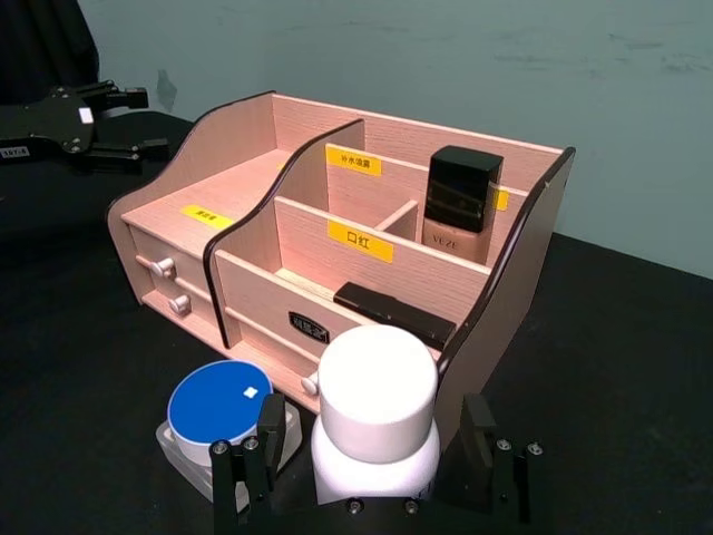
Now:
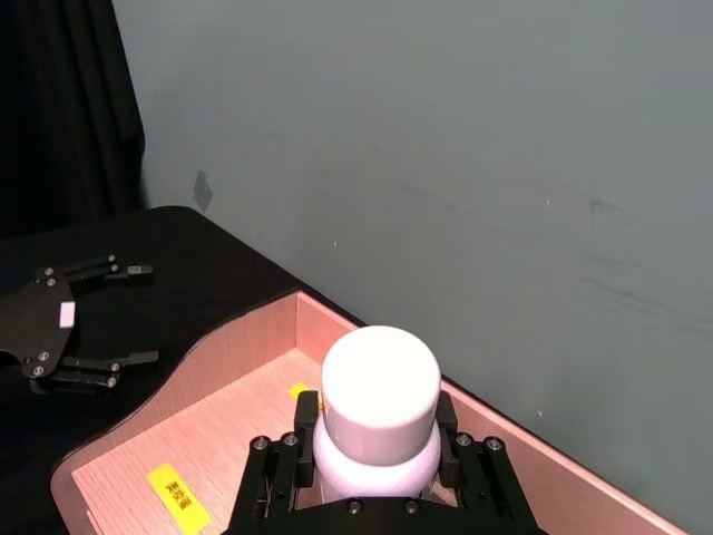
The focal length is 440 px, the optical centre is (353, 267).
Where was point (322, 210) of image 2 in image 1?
[281, 70]
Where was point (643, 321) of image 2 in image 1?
[544, 80]
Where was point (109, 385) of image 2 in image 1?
[134, 158]
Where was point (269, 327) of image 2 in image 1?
[253, 121]
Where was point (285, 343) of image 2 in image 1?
[268, 143]
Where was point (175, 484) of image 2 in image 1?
[202, 211]
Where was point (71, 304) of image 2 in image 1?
[87, 109]
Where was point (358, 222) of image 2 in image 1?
[314, 71]
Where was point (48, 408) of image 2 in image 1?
[75, 238]
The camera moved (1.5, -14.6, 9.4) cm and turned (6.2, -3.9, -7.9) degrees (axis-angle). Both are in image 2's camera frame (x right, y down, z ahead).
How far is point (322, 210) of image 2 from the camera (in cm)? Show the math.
Same point in image 1: (281, 70)
Lens distortion: small
Without the rotation = (281, 70) rotated by (-6.2, 3.9, 7.9) degrees = (337, 120)
Shift in y = 120 - 210 = -90 px
Pixels from centre = 120 - 267 = -147 px
Depth = (focal length × move down - pixels from centre × move ahead) / shift = (440 × (-14.6) - (-147) × 9.4) / (-90) = (-6424 - (-1381.8)) / (-90) = -5042.2 / (-90) = 56.0 cm
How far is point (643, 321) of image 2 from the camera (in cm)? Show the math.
Same point in image 1: (544, 80)
Lens distortion: small
Without the rotation = (544, 80) rotated by (-6.2, 3.9, 7.9) degrees = (594, 158)
Shift in y = 158 - 321 = -163 px
Pixels from centre = 158 - 267 = -109 px
Depth = (focal length × move down - pixels from centre × move ahead) / shift = (440 × (-14.6) - (-109) × 9.4) / (-163) = (-6424 - (-1024.6)) / (-163) = -5399.4 / (-163) = 33.1 cm
